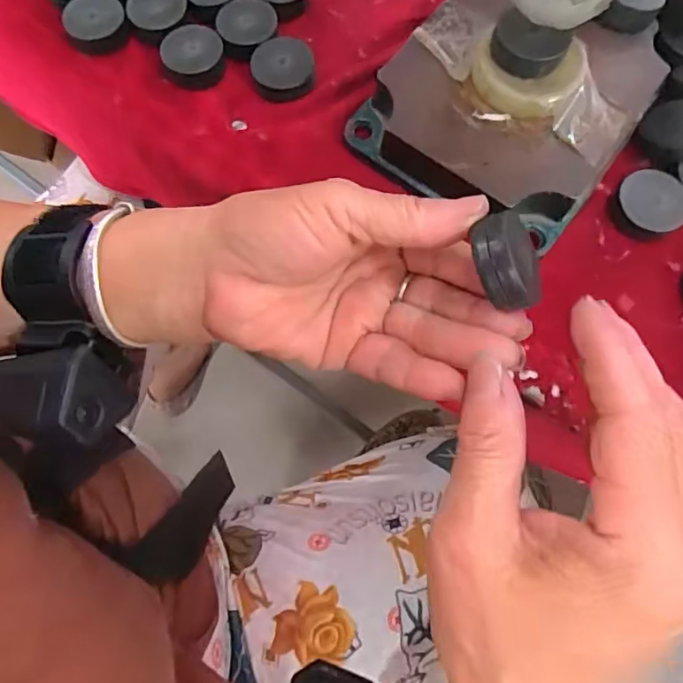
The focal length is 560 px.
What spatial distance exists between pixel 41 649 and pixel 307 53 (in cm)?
27.8

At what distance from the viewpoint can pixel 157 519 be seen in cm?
32.2

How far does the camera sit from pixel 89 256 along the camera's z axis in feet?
0.689

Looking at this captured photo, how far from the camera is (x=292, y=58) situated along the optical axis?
28.1 cm

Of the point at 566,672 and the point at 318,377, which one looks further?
the point at 318,377

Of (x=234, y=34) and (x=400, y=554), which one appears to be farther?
(x=400, y=554)

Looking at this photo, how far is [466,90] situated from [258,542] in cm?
30.8

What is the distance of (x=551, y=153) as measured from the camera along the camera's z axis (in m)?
0.255

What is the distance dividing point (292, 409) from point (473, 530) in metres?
0.842

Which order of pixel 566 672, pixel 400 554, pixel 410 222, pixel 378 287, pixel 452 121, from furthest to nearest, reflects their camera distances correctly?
pixel 400 554
pixel 452 121
pixel 378 287
pixel 410 222
pixel 566 672

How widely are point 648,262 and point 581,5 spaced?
0.419ft

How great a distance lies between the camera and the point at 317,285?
221mm

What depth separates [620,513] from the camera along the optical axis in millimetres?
156

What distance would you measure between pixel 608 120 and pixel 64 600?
0.980 ft

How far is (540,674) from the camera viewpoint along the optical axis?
16.3 cm

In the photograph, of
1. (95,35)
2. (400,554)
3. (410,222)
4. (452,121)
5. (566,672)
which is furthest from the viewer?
(400,554)

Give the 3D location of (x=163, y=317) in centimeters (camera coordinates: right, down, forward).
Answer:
(-7.1, -1.0, 21.9)

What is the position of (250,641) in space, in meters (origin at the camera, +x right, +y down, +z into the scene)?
(-0.054, 0.173, 0.346)

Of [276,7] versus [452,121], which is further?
[276,7]

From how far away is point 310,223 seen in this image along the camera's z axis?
0.194 meters

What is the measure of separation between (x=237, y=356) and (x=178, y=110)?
728 mm

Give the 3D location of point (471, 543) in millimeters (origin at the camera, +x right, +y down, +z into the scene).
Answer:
(37, 56, 168)

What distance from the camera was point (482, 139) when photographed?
0.253 metres
